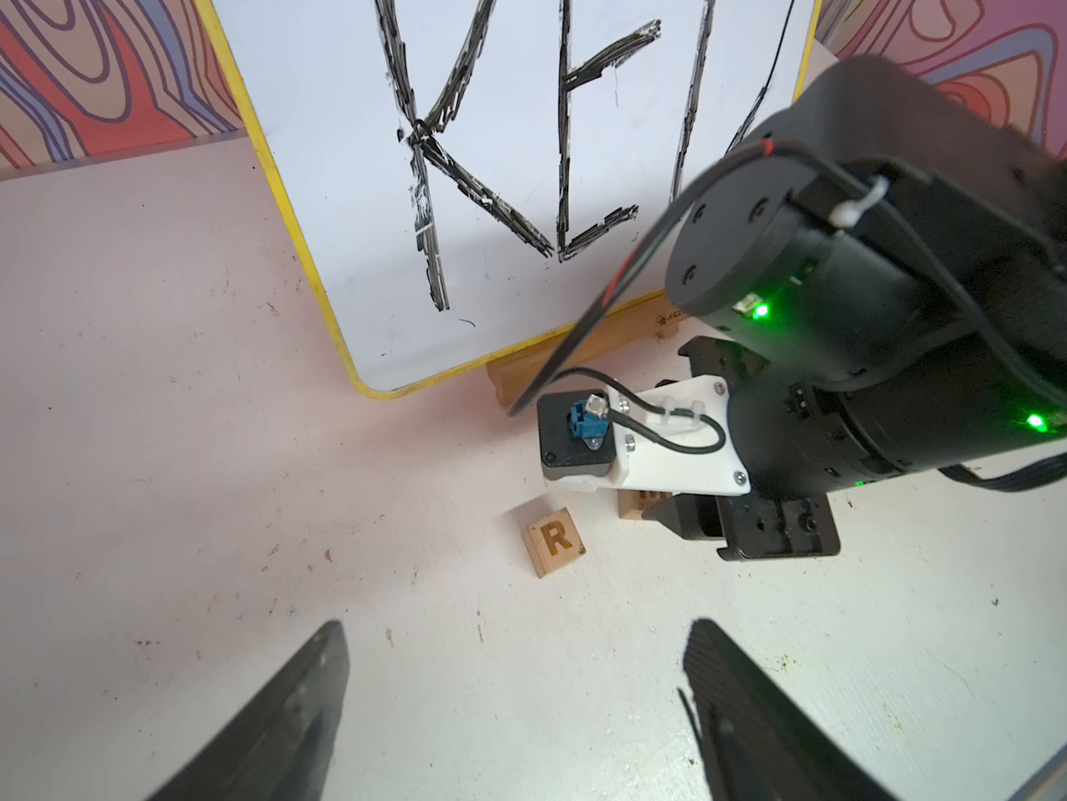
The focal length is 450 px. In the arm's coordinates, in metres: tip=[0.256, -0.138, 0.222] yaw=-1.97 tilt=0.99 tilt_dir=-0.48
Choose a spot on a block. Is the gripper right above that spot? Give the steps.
Block: pixel (552, 538)
Where the gripper would land: (477, 659)
Gap right in the picture ≈ 0.044 m
Gap up in the picture ≈ 0.064 m
Picture right, in the arm's axes = (cos(yaw), sin(yaw)) = (cos(-1.97), sin(-1.97)) = (-0.389, -0.921)
Picture up, in the arm's axes = (-sin(yaw), cos(yaw)) = (0.921, -0.389)
Move = gap right · picture right + gap up · picture up = 0.044 · (-0.389, -0.921) + 0.064 · (0.921, -0.389) = (0.042, -0.065) m
New position = tip + move = (0.256, -0.138) + (0.042, -0.065) = (0.298, -0.203) m
Length of the move = √(0.042² + (-0.065)²) = 0.077 m
Lined up (within 0.02 m)? 0.077 ≥ 0.02, so no
